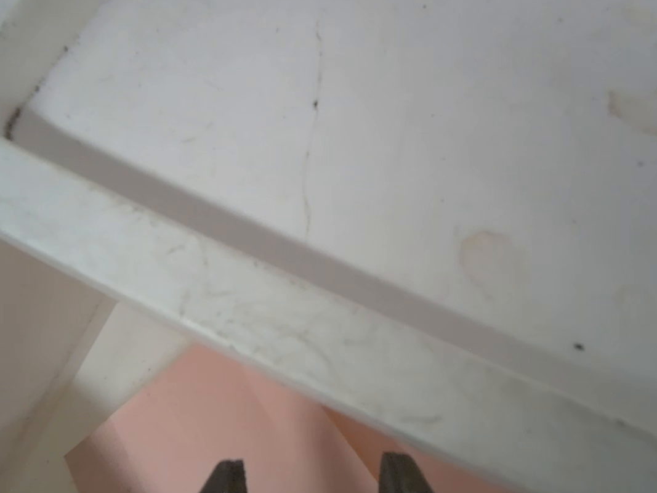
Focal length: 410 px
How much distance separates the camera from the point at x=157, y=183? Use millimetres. About 90 mm from the camera.
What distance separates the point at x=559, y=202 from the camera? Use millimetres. It's about 97 mm away.
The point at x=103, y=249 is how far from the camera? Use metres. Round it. Maybe 0.07 m.
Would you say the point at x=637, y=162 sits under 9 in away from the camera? yes
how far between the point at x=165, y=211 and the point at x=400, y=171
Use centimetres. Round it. Roughly 5 cm in a straight line.
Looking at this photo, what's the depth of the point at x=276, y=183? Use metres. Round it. 0.09 m or so.
